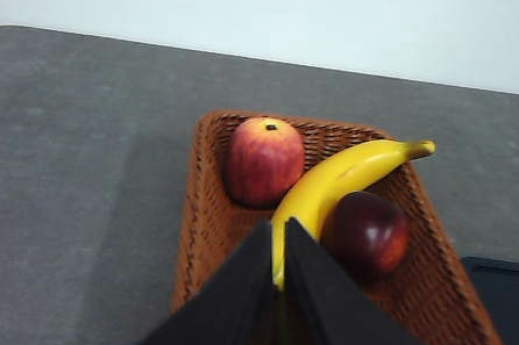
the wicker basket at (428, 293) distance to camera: 372mm
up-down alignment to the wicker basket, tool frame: 182mm down
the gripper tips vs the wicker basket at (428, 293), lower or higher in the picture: higher
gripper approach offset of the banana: 303mm
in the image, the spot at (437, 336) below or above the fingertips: below
